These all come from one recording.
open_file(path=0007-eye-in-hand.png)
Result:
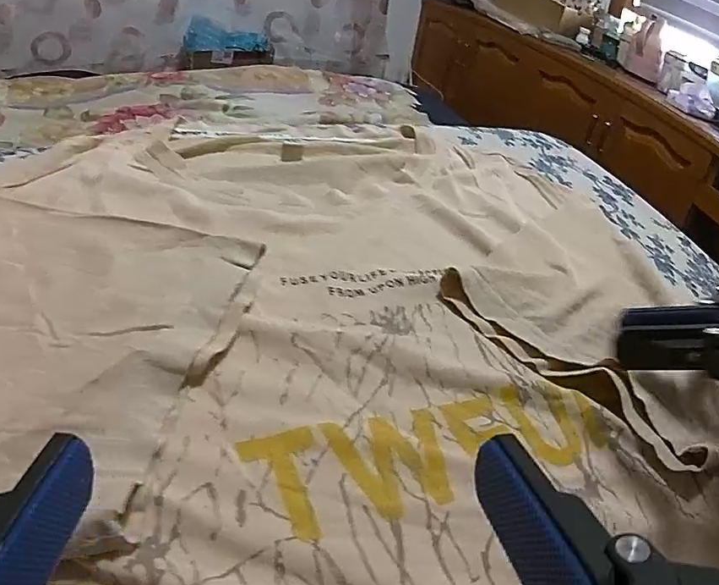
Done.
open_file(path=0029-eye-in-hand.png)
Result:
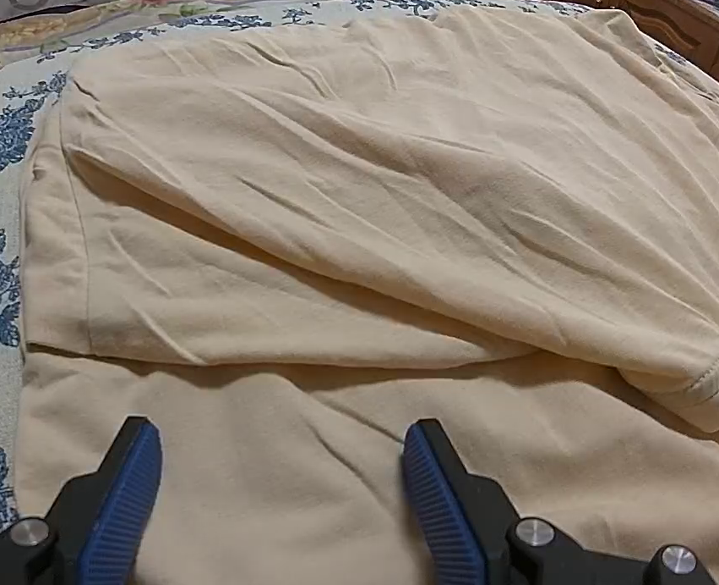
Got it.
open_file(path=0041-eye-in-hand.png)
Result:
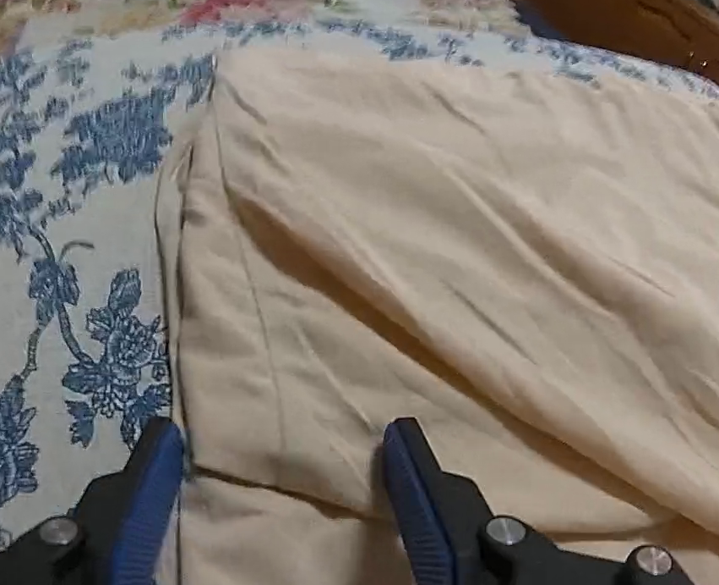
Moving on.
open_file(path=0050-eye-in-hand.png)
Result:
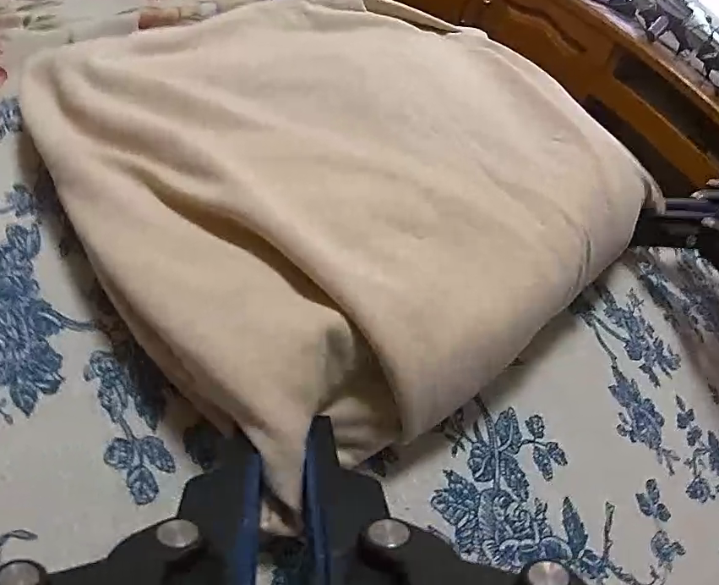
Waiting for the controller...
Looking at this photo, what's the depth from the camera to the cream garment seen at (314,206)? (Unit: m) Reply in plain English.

From where the picture was taken, the cream garment seen at (314,206) is about 0.14 m away.

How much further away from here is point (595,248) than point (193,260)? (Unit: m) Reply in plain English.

The depth gap between point (193,260) and the farther point (595,248) is 0.05 m.

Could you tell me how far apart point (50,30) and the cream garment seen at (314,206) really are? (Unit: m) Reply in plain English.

Going straight from point (50,30) to the cream garment seen at (314,206) covers 0.90 m.

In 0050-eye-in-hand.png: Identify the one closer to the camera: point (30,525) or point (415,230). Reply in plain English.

Looking at point (30,525) and point (415,230), what sits nearer the lens is point (30,525).

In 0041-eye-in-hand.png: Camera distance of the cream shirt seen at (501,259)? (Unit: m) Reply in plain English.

The cream shirt seen at (501,259) sits 0.16 m from the camera.

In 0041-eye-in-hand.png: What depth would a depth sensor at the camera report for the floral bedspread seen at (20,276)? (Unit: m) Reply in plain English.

The floral bedspread seen at (20,276) has a depth from the camera of 0.14 m.

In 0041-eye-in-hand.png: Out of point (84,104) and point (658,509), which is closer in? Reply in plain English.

Of point (84,104) and point (658,509), nearest the camera position is point (658,509).

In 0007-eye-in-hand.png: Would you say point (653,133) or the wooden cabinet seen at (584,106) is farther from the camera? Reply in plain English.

Of point (653,133) and the wooden cabinet seen at (584,106), the more distant from the viewpoint is the wooden cabinet seen at (584,106).

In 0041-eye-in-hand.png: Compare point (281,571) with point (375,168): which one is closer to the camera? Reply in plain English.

Between point (281,571) and point (375,168), the one that comes first in depth is point (281,571).

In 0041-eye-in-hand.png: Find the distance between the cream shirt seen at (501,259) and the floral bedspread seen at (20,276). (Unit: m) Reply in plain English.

Measured in 3D, the distance from the cream shirt seen at (501,259) to the floral bedspread seen at (20,276) is 0.15 m.

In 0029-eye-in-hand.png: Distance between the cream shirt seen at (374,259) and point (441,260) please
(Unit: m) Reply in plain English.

A straight line from the cream shirt seen at (374,259) to point (441,260) would be 0.02 m long.

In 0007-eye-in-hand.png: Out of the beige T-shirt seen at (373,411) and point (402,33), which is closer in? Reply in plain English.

Of the beige T-shirt seen at (373,411) and point (402,33), the camera is closer to the beige T-shirt seen at (373,411).

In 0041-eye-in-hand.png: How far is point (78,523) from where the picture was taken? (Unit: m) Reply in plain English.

The camera is separated from point (78,523) by 0.07 m.

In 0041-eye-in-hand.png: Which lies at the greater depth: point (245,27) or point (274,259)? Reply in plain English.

Seen from the camera, of point (245,27) and point (274,259) the further one is point (245,27).

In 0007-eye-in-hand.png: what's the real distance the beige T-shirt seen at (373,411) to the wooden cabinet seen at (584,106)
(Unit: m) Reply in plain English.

Between the beige T-shirt seen at (373,411) and the wooden cabinet seen at (584,106), the distance is 1.58 m.

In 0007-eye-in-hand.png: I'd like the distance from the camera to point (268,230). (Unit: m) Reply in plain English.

The camera sees point (268,230) at a depth of 0.29 m.

